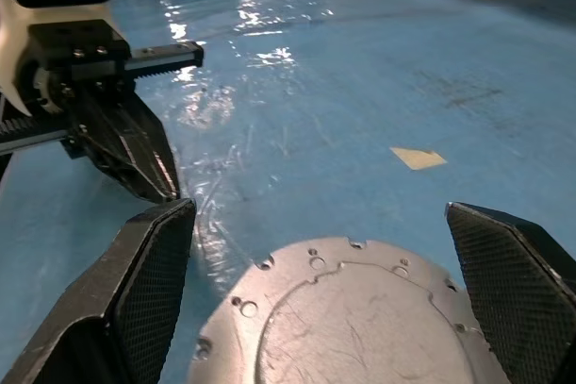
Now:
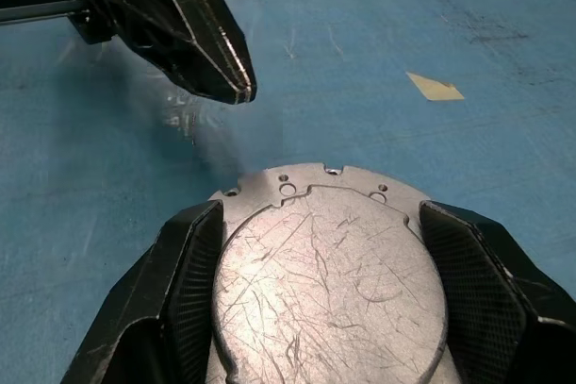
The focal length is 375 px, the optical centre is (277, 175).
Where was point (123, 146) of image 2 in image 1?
hidden
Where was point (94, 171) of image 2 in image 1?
hidden
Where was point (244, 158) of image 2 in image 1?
[252, 255]
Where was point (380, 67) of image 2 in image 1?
[365, 148]
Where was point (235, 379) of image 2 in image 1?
out of view
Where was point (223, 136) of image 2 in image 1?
[232, 237]
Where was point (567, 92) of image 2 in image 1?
[545, 137]
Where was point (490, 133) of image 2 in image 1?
[475, 191]
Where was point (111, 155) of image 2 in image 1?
hidden
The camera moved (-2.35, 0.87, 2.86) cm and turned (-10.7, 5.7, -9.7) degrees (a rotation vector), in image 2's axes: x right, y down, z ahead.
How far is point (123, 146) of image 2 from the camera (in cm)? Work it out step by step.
Same point in image 1: hidden, so can't triangulate
Estimated depth ≈ 18.7 cm
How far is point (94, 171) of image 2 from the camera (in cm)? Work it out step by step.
Same point in image 1: hidden, so can't triangulate
Estimated depth ≈ 17.6 cm
